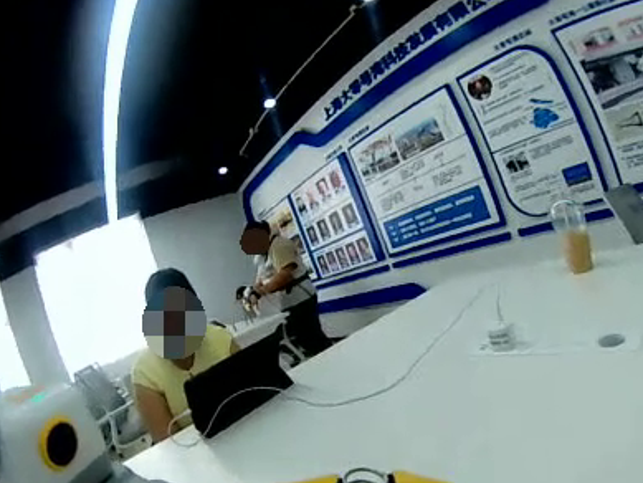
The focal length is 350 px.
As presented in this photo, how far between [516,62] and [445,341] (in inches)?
78.53

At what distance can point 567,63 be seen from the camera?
1.461 metres

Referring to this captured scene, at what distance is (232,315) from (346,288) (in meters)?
1.924

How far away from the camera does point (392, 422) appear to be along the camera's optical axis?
1.246 ft

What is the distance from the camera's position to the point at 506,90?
1.841 meters

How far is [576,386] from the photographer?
27.5cm

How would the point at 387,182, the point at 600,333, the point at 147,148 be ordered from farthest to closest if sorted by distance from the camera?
the point at 147,148 → the point at 387,182 → the point at 600,333

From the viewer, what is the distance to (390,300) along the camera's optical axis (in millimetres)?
3260

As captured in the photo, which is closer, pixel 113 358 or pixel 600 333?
pixel 600 333

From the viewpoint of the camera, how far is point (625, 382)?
229mm

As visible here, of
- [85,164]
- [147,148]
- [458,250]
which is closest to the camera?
[458,250]

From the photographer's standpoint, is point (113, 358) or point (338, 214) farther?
point (113, 358)

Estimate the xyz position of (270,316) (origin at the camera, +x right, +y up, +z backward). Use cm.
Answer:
(-39.4, -55.8, -257.4)

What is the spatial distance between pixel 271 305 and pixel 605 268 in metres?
2.359

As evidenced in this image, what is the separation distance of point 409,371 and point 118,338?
14.743 ft

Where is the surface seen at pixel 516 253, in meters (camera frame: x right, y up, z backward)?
(1.319, -0.040, -2.111)

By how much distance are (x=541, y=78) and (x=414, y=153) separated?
45.38 inches

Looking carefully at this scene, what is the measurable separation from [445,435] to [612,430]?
6.96 inches

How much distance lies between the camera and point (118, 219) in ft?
13.732

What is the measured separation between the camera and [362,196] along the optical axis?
10.325ft

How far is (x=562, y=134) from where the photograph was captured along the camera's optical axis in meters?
1.636

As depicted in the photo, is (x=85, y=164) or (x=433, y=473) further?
(x=85, y=164)

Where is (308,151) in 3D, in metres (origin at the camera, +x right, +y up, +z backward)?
(-0.155, 0.958, -3.606)
